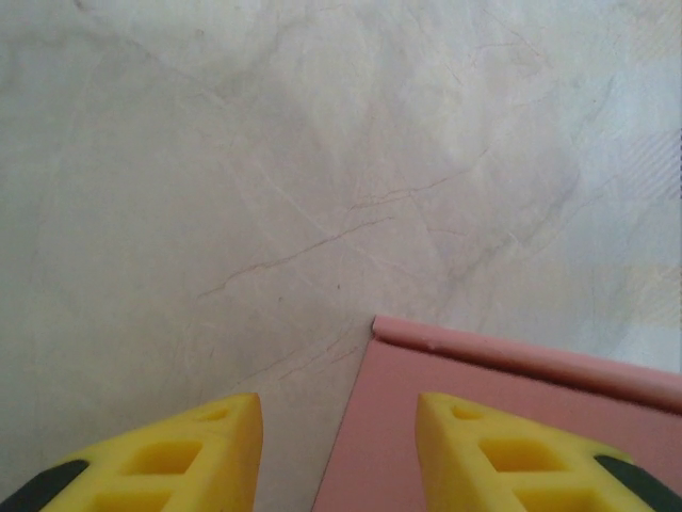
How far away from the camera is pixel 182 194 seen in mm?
96

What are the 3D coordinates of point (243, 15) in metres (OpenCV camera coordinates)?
(-0.023, -0.061, 0.104)

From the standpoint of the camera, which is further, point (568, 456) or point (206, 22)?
point (206, 22)

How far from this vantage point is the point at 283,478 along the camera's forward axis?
0.117 m

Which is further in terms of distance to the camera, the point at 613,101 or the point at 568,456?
the point at 613,101

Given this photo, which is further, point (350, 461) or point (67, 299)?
point (350, 461)

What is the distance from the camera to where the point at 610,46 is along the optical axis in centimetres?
29.2

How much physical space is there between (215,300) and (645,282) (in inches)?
16.27

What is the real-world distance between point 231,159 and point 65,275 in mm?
45

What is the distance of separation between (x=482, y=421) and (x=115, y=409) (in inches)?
2.90

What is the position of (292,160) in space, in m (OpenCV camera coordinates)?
(-0.012, -0.027, 0.116)

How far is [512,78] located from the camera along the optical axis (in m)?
0.198

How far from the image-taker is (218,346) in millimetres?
103

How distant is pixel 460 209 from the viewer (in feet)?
0.563

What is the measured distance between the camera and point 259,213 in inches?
4.30

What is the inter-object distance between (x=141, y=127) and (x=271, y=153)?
3.3 cm

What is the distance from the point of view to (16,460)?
0.077 m

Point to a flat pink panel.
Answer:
(512, 379)
